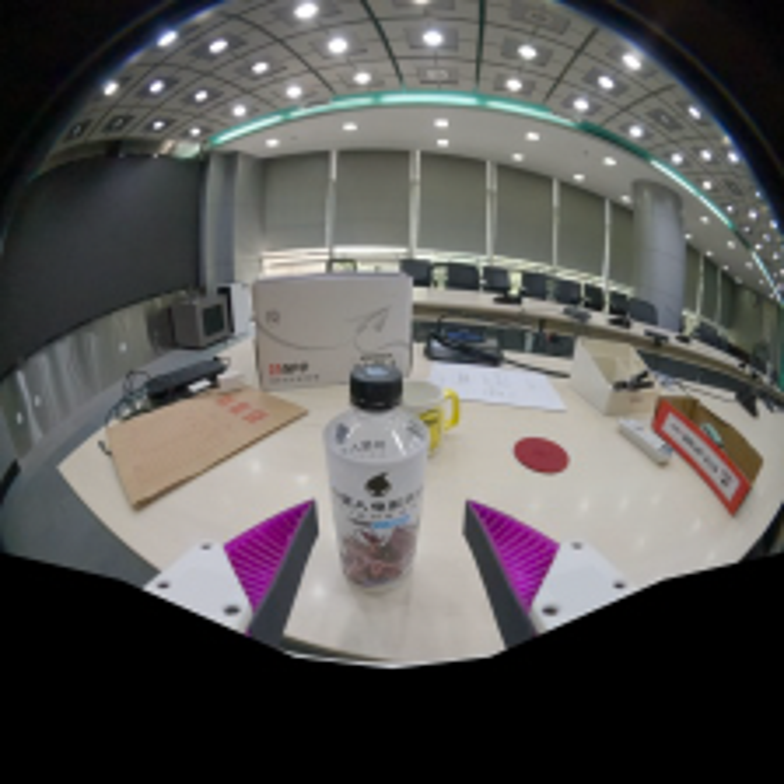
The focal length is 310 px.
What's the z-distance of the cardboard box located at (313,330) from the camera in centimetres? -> 55.7 cm.
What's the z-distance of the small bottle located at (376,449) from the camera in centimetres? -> 16.9 cm.
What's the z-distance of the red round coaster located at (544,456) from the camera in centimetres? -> 40.9 cm.
